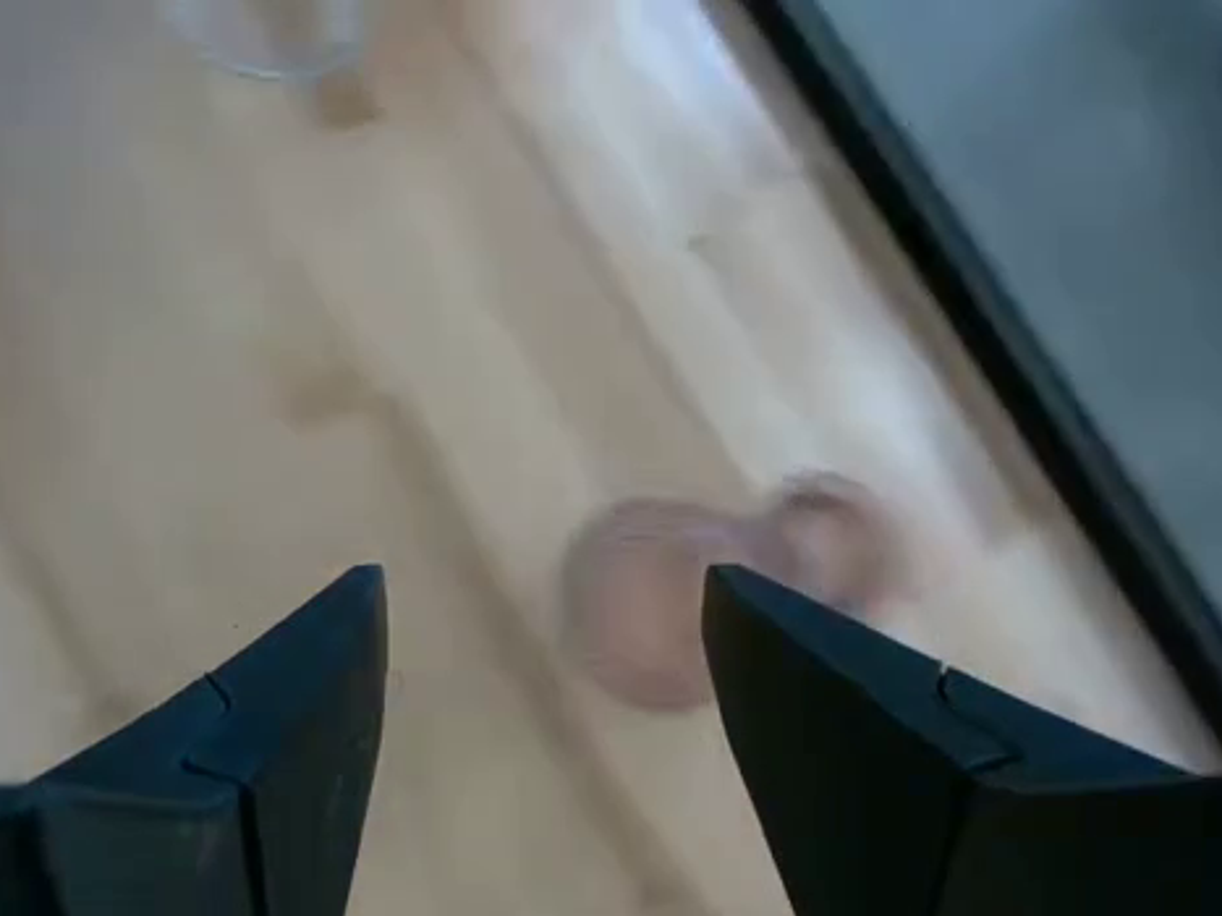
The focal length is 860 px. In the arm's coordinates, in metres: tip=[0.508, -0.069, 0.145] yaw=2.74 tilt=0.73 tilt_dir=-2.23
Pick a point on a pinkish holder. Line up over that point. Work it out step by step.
Pinkish holder: pixel (660, 598)
Where the gripper would land: (403, 700)
Error right in the image: about 0.085 m
Error up in the image: about 0.035 m
Image right, in the arm's axes = (cos(yaw), sin(yaw)) = (cos(2.74), sin(2.74)) = (-0.920, 0.391)
Image up, in the arm's axes = (-sin(yaw), cos(yaw)) = (-0.391, -0.920)
Move = error right * image right + error up * image up = 0.085 * (-0.920, 0.391) + 0.035 * (-0.391, -0.920) = (-0.092, 0.001) m
Goal = tip + move = (0.508, -0.069) + (-0.092, 0.001) = (0.416, -0.068) m
Distance to move = sqrt((-0.092)^2 + 0.001^2) = 0.092 m
Lined up before moving (within 0.02 m)? 0.092 >= 0.02, so no
